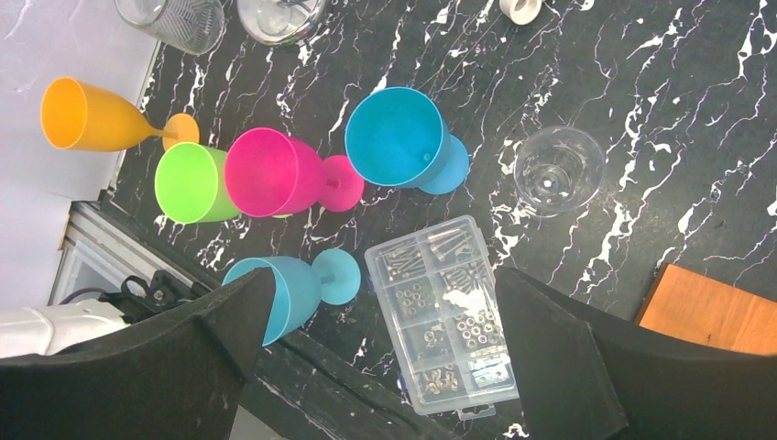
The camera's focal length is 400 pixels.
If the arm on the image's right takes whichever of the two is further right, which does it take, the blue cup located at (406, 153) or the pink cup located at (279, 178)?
the blue cup
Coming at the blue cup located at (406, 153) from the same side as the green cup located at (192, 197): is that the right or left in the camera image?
left
